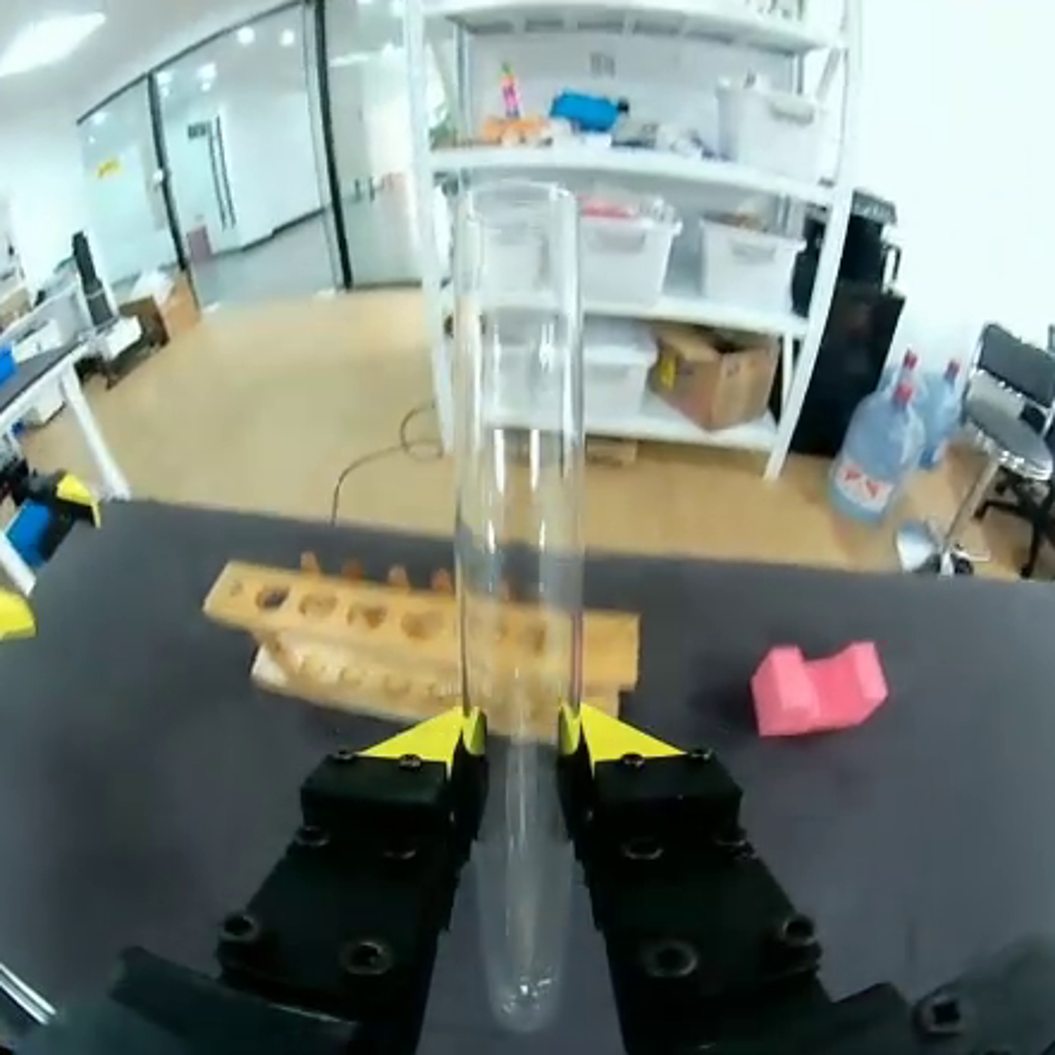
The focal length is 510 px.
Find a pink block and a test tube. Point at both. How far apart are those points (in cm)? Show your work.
Pink block: pixel (831, 693), depth ~ 27.1 cm
Test tube: pixel (516, 359), depth ~ 8.9 cm
Difference in the image plane ~ 23.7 cm
Depth difference = 27.1 - 8.9 = 18.2 cm
Straight-line distance = sqrt(difference in the image plane**2 + depth difference**2) = sqrt(23.7**2 + 18.2**2) = 29.9 cm
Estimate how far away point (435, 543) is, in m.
0.40
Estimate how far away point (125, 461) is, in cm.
184.2
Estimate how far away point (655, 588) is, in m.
0.36
